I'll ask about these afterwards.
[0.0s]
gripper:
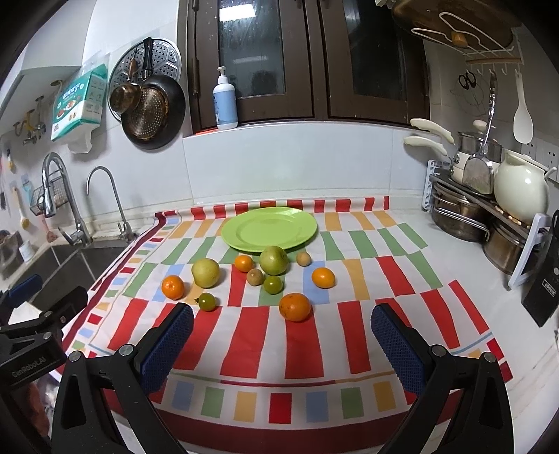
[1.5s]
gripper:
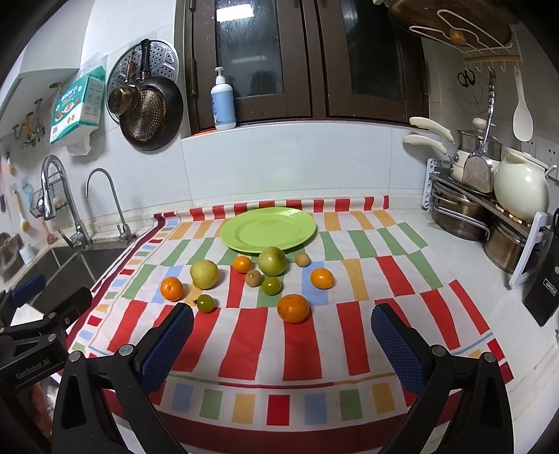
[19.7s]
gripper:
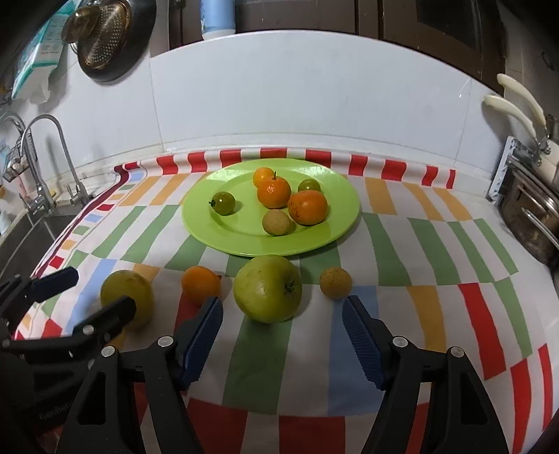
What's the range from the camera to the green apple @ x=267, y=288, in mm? The estimated depth of the green apple @ x=267, y=288 from the camera is 133 mm.
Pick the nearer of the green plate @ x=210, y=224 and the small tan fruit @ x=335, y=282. Of the small tan fruit @ x=335, y=282 and the green plate @ x=210, y=224, the one nearer the lens is the small tan fruit.
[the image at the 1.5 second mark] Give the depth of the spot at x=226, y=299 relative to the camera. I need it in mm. Seen from the camera, the spot at x=226, y=299 lies at a depth of 323 mm.
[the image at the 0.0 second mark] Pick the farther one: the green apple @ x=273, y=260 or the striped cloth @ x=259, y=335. Of the pair the green apple @ x=273, y=260 and the striped cloth @ x=259, y=335, the one farther out is the green apple.
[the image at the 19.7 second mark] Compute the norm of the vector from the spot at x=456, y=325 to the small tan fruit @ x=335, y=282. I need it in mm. The vector from the spot at x=456, y=325 to the small tan fruit @ x=335, y=282 has a length of 127 mm.
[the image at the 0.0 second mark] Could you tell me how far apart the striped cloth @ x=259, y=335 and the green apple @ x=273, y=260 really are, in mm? From the striped cloth @ x=259, y=335 to the green apple @ x=273, y=260 it is 127 mm.
